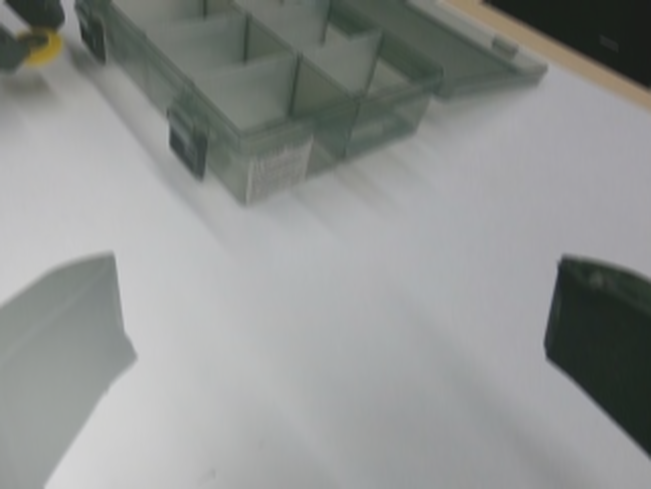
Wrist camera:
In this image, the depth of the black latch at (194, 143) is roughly 19 centimetres.
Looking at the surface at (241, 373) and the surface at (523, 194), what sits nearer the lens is the surface at (241, 373).
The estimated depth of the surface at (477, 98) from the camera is 31 centimetres.
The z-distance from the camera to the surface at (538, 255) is 22 centimetres.
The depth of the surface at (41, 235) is 18 centimetres.
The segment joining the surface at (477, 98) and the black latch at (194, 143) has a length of 21 centimetres.
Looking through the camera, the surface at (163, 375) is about 15 centimetres away.
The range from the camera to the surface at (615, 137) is 31 centimetres.
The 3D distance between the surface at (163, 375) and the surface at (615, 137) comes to 32 centimetres.
